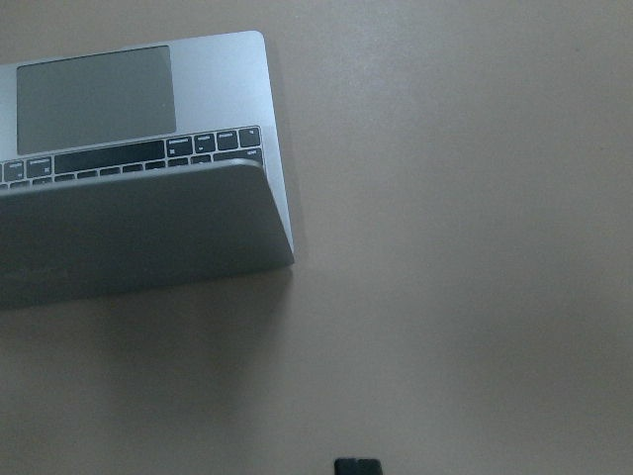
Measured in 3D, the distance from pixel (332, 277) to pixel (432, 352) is 9.9 cm.
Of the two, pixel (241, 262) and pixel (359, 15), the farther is pixel (359, 15).
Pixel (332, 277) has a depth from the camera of 37.4 cm.
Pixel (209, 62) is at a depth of 40.4 cm.
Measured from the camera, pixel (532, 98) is 40.4 cm away.
